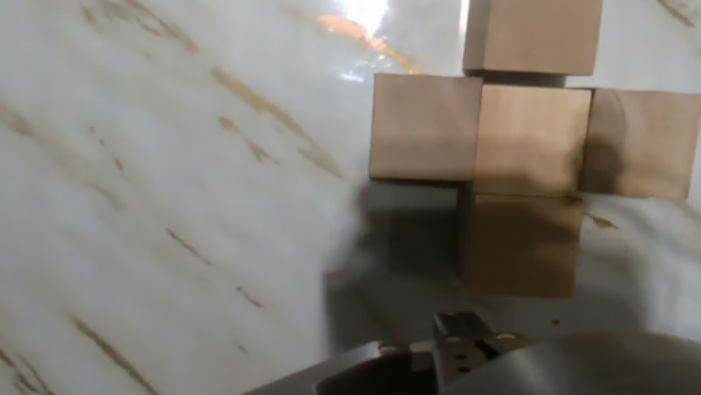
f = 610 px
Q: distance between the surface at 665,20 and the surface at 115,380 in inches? 17.0 in.
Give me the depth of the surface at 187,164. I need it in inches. 15.8 in.
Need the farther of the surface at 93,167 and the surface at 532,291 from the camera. The surface at 93,167.
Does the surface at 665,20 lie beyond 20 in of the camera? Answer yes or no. No.
